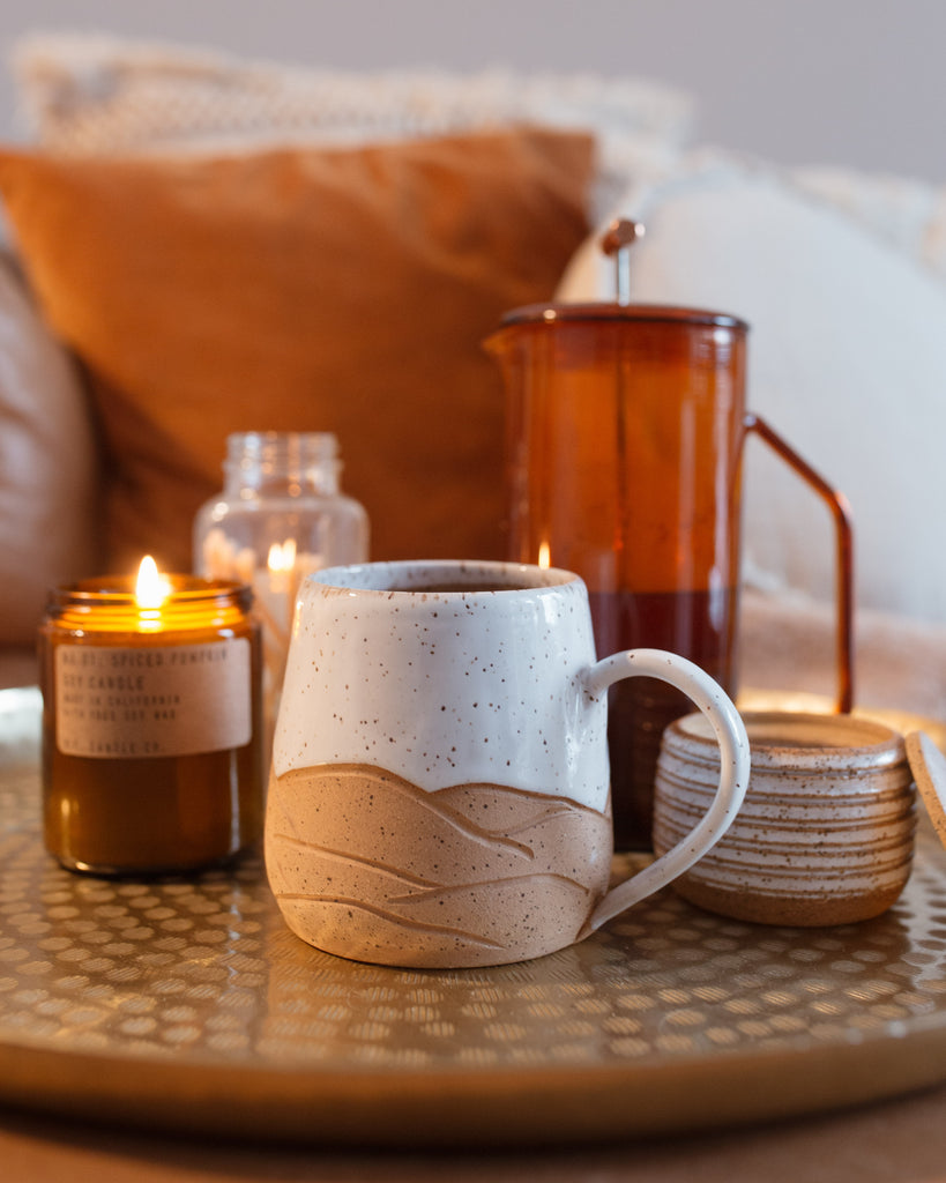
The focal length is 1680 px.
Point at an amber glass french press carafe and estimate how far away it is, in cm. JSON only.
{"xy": [642, 496], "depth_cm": 53.9}
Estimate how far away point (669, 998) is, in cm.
43.3
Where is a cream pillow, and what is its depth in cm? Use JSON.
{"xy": [320, 104], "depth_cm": 105.3}
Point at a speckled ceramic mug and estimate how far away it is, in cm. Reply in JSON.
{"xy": [457, 765], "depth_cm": 44.3}
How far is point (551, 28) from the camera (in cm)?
127.5
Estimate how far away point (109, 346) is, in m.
0.905
